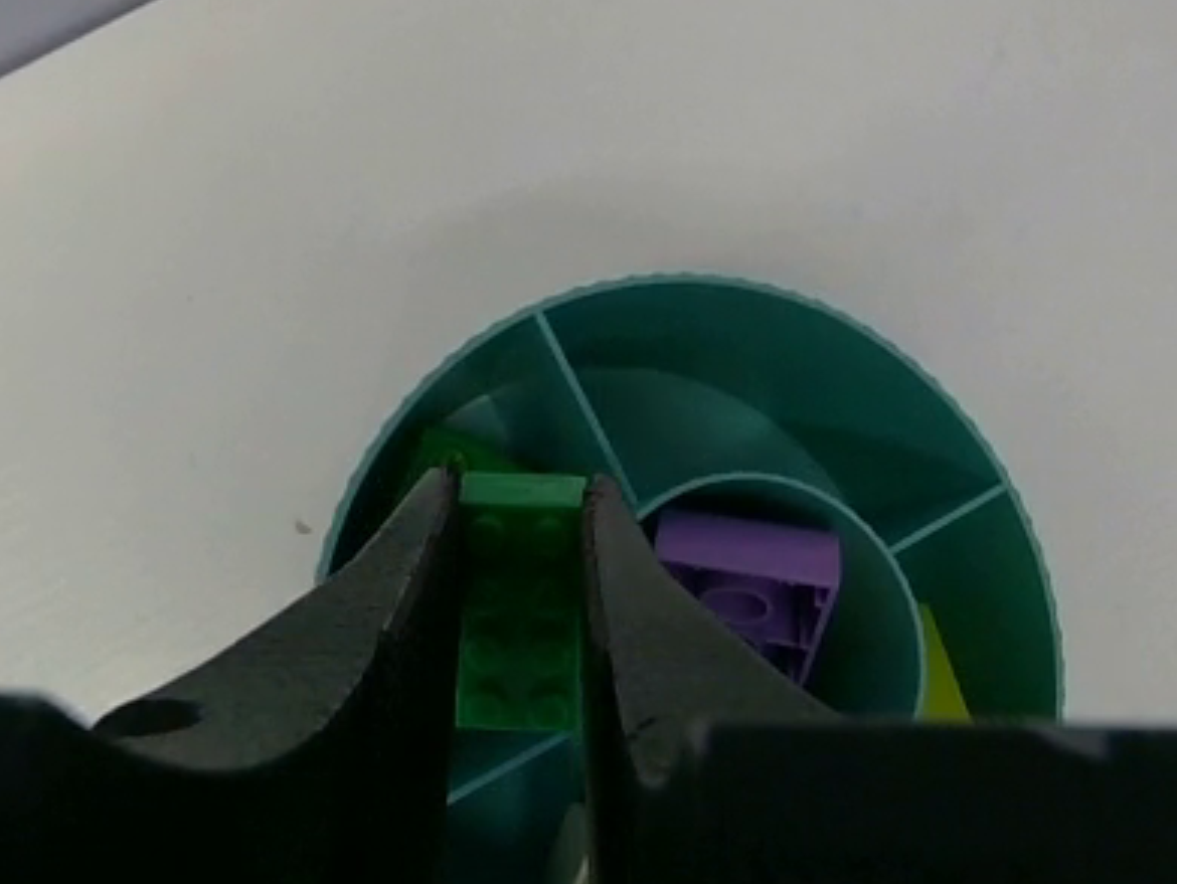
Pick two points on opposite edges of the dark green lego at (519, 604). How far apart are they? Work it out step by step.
Actual size ≈ 3.1 cm
Edge pixels: (518, 729), (522, 475)
Size in pixels = √((522 − 518)² + (729 − 475)²) = 254 px
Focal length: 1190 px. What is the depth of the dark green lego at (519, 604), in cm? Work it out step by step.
Distance = focal length × actual size / size in pixels = 1190 × 3.1 / 254 = 14.5 cm
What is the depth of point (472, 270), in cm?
32.4
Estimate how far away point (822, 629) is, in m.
0.201
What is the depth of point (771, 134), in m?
0.353
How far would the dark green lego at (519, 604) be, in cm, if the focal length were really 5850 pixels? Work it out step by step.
Distance = focal length × actual size / size in pixels = 5850 × 3.1 / 254 = 71.4 cm
